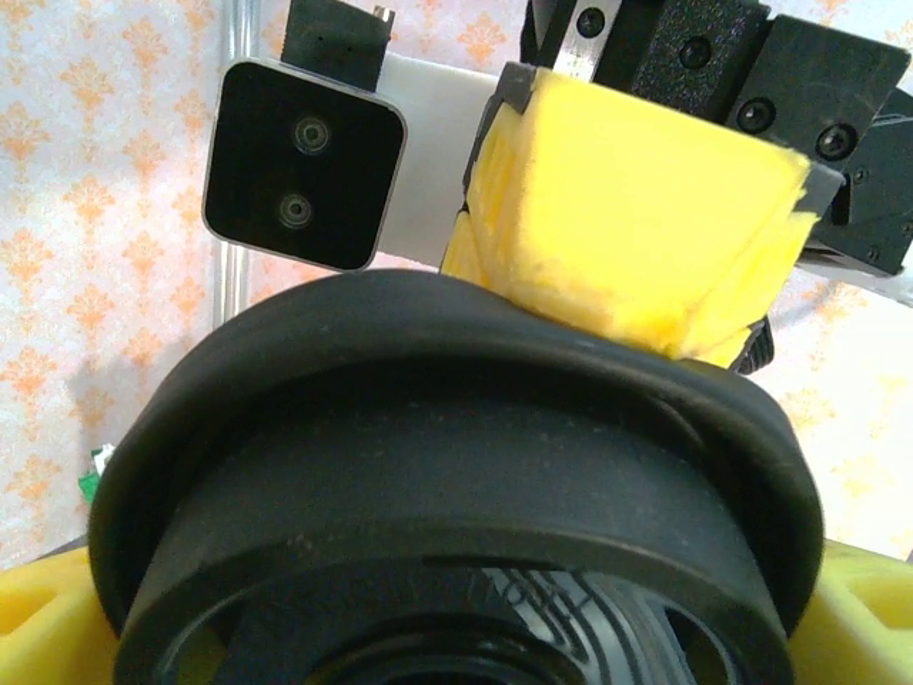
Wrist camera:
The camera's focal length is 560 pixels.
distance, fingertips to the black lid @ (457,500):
58 mm
